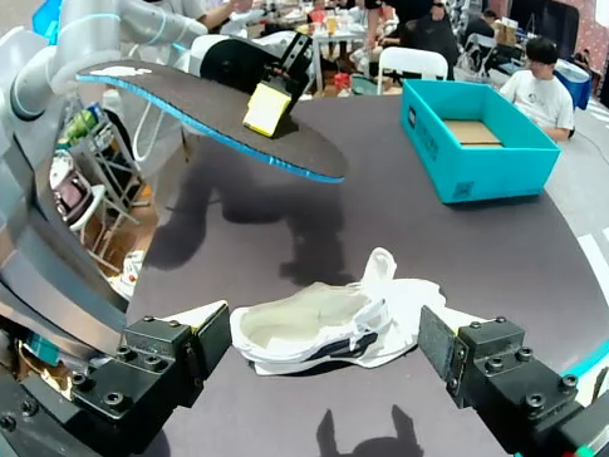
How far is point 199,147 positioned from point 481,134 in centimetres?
88.7

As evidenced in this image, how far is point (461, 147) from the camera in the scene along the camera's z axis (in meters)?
0.39

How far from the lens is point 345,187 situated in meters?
0.56

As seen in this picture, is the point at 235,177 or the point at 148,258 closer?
the point at 148,258

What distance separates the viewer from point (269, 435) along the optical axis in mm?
279

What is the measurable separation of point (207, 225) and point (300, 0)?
6.40m

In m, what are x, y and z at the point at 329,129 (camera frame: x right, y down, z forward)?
(0.071, -0.288, 0.733)

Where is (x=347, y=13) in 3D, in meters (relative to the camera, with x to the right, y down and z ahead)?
(0.436, -2.442, 2.246)

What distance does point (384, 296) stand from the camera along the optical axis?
0.734 ft

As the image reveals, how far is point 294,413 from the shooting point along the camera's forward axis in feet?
0.98

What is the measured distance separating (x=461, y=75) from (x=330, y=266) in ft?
12.95

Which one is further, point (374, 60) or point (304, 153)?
point (374, 60)

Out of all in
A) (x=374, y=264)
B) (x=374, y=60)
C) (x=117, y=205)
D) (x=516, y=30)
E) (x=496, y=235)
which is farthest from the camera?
(x=516, y=30)

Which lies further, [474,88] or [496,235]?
[474,88]

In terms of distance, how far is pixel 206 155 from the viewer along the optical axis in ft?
2.42

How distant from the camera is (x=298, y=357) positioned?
27.9 cm

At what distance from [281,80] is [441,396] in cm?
42.5

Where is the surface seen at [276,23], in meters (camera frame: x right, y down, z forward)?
(-0.336, -2.111, 2.129)

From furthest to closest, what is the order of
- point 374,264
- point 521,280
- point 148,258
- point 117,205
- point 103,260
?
point 117,205
point 103,260
point 148,258
point 521,280
point 374,264

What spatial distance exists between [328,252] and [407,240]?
14.5 centimetres

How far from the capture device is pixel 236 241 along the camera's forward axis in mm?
506

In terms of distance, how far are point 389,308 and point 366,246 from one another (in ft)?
0.52

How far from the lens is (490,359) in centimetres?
5.9
